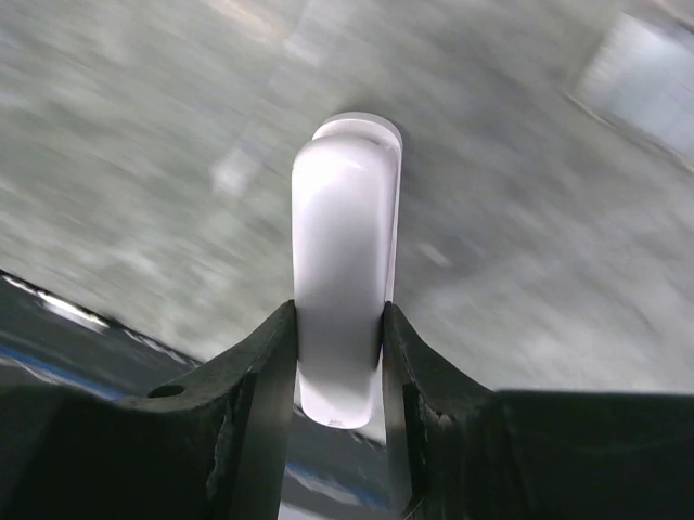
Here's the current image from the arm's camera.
The camera is separated from the point at 573,105 by 14 cm.
From the camera's viewpoint, the closer of the point at 612,44 and the point at 615,293 is the point at 612,44.
Relative to the camera, the point at 467,106 is deeper than the point at 627,407 by 11 cm.
Of the point at 226,361 and the point at 306,163, the more distant from the viewpoint is the point at 306,163.
The vector from the point at 573,105 to the point at 467,106 has a length of 3 cm.
The Euclidean distance from the point at 612,44 to the point at 306,163 measures 10 cm.
